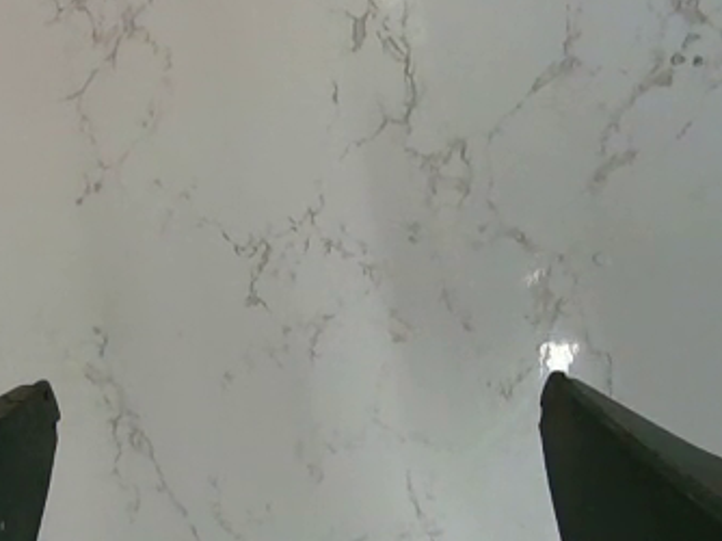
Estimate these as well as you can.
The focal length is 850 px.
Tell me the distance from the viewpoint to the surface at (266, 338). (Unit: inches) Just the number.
11.9
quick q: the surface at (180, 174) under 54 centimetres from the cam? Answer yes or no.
Yes
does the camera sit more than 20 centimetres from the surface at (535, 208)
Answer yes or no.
Yes
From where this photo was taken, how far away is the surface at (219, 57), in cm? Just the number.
30.5
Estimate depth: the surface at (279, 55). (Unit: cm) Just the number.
29.7
